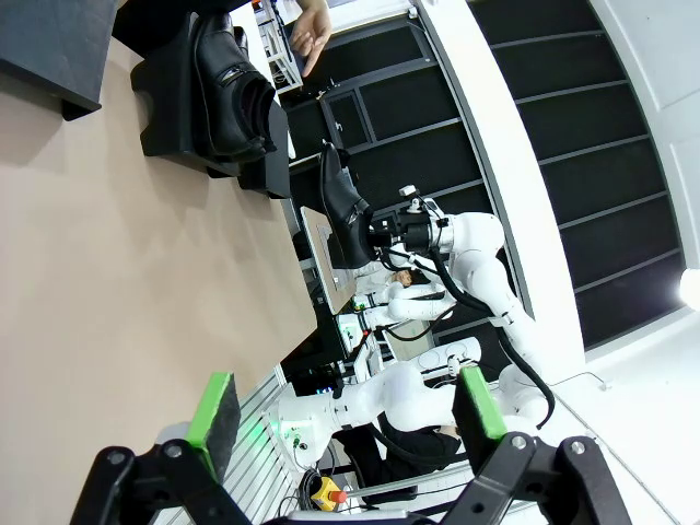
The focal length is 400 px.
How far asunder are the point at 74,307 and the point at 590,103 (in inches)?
225.53

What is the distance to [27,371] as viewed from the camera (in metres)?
0.236

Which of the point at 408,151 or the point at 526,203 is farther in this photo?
the point at 408,151

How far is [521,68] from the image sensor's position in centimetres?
440.9

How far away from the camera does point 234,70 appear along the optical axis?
53.0 cm

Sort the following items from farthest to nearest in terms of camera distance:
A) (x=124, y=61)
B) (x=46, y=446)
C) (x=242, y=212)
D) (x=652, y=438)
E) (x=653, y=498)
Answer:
(x=652, y=438)
(x=653, y=498)
(x=242, y=212)
(x=124, y=61)
(x=46, y=446)

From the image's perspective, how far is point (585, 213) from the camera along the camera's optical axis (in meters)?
4.355

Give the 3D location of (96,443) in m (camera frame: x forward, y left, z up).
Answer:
(0.283, 0.228, -0.158)

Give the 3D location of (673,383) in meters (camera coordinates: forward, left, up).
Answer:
(3.036, -3.416, -1.205)

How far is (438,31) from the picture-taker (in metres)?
4.561

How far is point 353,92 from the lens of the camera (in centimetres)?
518.1

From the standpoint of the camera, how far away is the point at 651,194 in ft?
13.698

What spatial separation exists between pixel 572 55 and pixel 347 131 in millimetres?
3414

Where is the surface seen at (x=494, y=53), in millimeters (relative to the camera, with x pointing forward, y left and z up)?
(4458, -1933, 2854)

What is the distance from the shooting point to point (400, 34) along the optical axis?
4.996m

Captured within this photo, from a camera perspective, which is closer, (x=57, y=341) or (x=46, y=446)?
(x=46, y=446)

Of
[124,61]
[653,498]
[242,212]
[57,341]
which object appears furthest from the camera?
[653,498]

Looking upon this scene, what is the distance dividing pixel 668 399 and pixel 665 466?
1023 millimetres

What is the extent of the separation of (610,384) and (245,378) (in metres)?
4.515

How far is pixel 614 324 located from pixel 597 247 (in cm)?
103.9

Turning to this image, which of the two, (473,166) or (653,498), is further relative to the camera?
(473,166)

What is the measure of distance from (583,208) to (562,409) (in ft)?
8.105

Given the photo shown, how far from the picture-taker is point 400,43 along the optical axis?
197.06 inches
